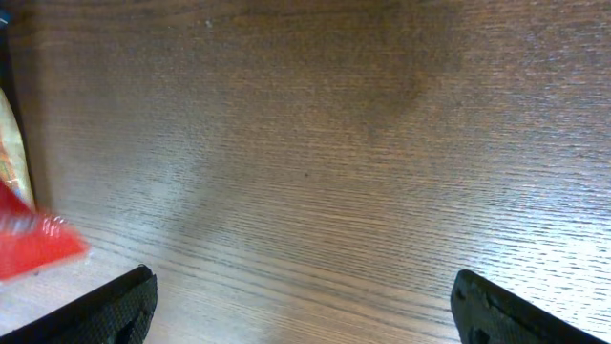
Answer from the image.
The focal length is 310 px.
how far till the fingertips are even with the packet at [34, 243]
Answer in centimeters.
~2.3 centimeters
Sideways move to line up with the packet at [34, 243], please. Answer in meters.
left: 0.103 meters
